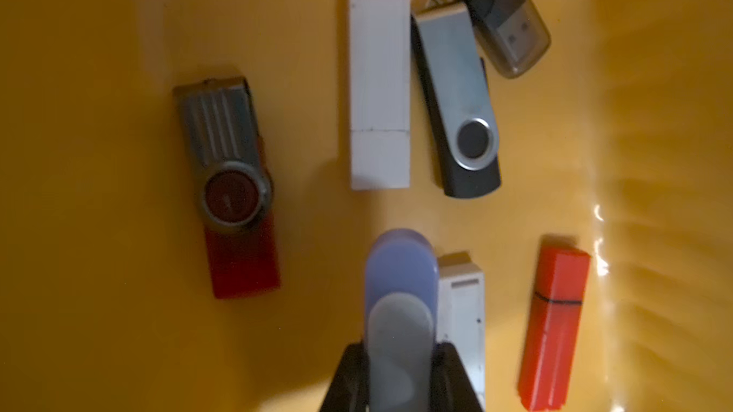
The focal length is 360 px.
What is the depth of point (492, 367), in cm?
13.2
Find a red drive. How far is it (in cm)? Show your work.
Position in the image: (557, 300)
Edge pixels: (537, 411), (567, 247)
Size in the image = √((567 - 537)² + (411 - 247)²) = 167 px
Physical size ≈ 5.5 cm
Distance from the camera = focal length × physical size / size in the image = 360 × 5.5 / 167 = 11.9 cm
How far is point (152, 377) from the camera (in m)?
0.089
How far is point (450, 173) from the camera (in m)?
0.111
